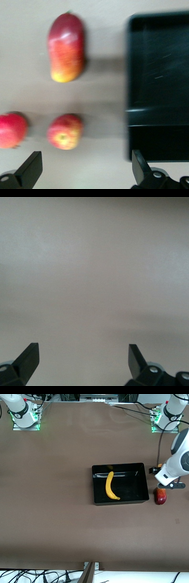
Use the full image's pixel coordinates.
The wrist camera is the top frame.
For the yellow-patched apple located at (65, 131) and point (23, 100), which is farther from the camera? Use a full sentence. Measured from the camera, the farther of the yellow-patched apple located at (65, 131) and point (23, 100) is point (23, 100).
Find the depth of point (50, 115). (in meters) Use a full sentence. Point (50, 115) lies at roughly 0.366 metres from the camera.
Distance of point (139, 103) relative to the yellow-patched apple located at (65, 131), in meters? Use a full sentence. A straight line from the yellow-patched apple located at (65, 131) to point (139, 103) would be 0.169 metres long.
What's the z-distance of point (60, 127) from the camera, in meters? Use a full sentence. Point (60, 127) sits 0.310 metres from the camera.
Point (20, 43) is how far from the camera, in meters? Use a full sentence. From the look of it, point (20, 43) is 0.303 metres from the camera.
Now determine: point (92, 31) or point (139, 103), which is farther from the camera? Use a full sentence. Measured from the camera, the farther of point (92, 31) and point (139, 103) is point (139, 103).
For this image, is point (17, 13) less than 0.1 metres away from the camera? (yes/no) no
